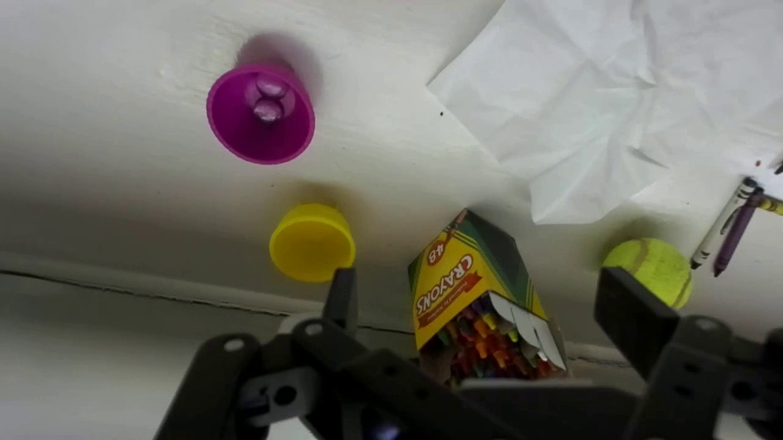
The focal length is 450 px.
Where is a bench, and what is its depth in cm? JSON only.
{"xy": [372, 147], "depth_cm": 29.7}
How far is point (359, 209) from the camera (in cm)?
32.8
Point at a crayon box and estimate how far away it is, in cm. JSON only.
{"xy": [452, 274], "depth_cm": 30.4}
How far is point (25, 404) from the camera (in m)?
0.447
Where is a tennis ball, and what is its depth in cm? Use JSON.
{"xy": [649, 268], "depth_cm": 31.8}
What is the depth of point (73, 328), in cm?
38.2
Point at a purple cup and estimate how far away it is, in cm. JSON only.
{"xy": [257, 135], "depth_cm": 27.1}
